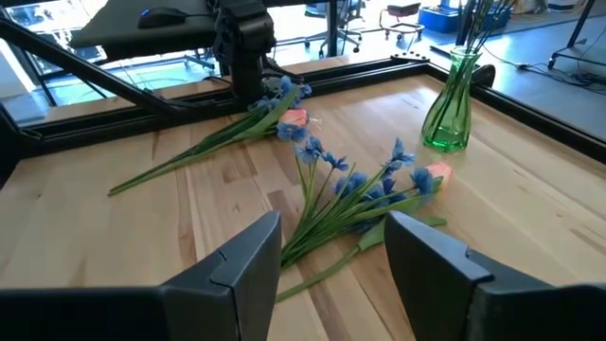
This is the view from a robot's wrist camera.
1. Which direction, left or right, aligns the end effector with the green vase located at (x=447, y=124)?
right
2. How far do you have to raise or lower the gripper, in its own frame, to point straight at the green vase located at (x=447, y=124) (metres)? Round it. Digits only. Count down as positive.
0.03
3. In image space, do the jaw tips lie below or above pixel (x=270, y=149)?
Below.
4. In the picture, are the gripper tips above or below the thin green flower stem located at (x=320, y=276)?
Above.
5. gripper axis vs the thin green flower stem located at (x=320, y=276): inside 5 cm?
No.
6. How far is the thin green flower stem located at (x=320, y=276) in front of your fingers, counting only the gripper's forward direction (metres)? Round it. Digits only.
0.13
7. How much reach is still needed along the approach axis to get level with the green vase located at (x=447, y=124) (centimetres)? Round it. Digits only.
31
